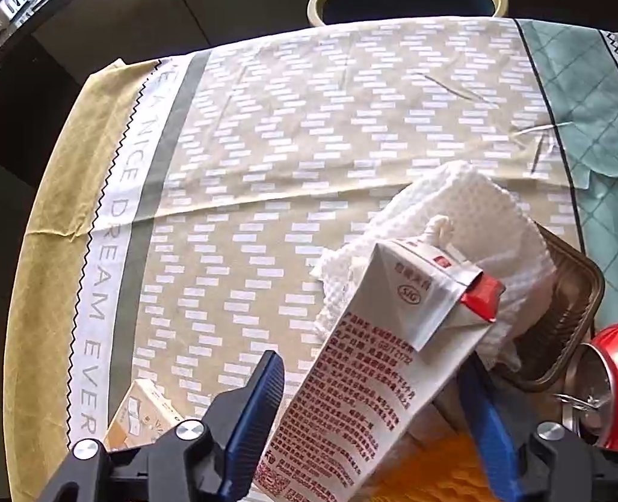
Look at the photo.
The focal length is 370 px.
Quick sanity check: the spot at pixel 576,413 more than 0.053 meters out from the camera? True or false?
True
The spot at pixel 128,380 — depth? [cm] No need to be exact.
21 centimeters
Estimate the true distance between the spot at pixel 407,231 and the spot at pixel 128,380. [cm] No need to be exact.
20 centimeters
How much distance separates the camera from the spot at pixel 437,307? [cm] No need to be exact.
9 centimeters
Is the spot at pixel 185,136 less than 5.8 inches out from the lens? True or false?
False
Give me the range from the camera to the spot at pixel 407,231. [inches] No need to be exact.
6 inches
